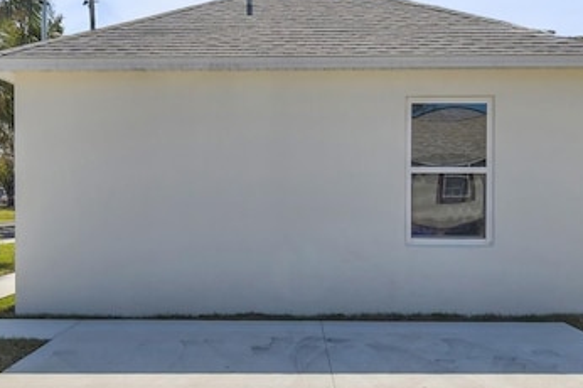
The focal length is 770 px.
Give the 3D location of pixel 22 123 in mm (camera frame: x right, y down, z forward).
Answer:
(-3004, -784, 8639)

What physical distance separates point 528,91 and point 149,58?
13.9 feet

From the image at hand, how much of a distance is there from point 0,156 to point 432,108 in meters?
22.7

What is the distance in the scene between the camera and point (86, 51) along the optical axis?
8689mm

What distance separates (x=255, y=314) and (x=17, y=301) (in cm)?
273

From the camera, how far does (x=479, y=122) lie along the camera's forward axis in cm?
869

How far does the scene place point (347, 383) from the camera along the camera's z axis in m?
5.95

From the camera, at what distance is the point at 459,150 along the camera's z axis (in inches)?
343

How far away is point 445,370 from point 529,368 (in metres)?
0.71

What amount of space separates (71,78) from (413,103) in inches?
151

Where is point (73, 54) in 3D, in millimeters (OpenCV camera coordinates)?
(-2428, -1549, 8581)

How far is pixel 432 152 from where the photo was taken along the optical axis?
8701 millimetres

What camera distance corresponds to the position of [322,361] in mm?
6618

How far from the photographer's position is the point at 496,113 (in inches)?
340

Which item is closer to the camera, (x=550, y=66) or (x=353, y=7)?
(x=550, y=66)

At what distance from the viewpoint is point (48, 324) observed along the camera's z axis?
8234 millimetres

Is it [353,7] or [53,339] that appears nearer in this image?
[53,339]

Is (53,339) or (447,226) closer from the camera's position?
(53,339)

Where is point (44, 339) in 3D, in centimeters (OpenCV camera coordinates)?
(-237, 140, 745)

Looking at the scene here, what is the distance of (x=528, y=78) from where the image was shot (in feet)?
28.2

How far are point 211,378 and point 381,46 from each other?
429 centimetres
